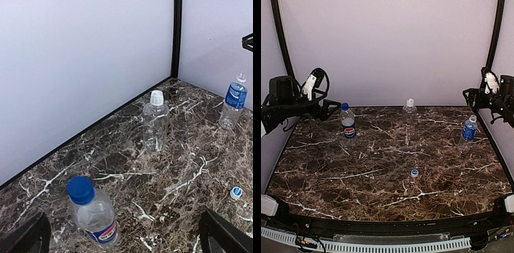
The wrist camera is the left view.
**Is the Pepsi bottle at (95, 216) left or right of the gripper, and by how much (inches)?**
Left by 1.5 inches.

**Give the along-axis distance from the fingertip plane to the Pepsi bottle at (95, 216). [inches]**
About 3.4 inches.

